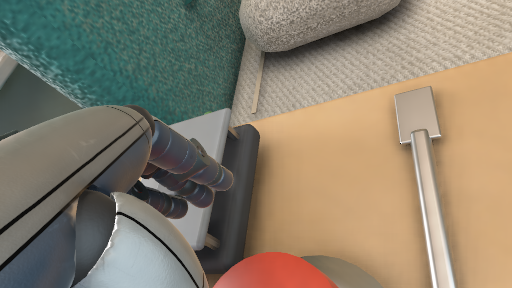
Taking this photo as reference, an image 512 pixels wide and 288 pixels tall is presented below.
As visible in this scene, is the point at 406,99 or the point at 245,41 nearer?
the point at 406,99

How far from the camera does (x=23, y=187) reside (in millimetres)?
65

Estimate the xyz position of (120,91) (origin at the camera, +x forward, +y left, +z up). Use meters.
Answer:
(0.582, 0.223, 0.086)

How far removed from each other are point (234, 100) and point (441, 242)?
65.5 centimetres

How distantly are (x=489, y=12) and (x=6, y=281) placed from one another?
2.370ft

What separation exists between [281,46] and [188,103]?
0.766ft

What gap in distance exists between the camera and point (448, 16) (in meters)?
0.627

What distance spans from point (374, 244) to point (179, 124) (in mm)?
204

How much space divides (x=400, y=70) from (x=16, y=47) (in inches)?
23.59

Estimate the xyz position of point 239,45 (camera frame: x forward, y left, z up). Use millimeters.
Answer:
(937, 44, 261)

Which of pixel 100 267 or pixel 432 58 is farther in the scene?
pixel 432 58

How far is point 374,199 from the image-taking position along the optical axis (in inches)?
10.63

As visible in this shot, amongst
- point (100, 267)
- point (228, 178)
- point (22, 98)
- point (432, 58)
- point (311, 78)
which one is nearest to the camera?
point (100, 267)

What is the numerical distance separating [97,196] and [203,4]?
82.0cm

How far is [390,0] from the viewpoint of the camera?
2.116ft

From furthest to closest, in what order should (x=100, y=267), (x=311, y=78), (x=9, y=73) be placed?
(x=9, y=73)
(x=311, y=78)
(x=100, y=267)

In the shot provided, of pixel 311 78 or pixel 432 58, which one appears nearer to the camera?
pixel 432 58

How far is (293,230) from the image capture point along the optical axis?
0.957 feet

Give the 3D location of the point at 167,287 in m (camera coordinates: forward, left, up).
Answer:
(0.080, 0.020, -0.032)

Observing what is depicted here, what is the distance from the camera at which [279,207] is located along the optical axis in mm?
311

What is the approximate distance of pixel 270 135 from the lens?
14.41 inches

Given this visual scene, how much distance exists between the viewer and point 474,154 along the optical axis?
250mm

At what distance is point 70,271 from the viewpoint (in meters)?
0.068
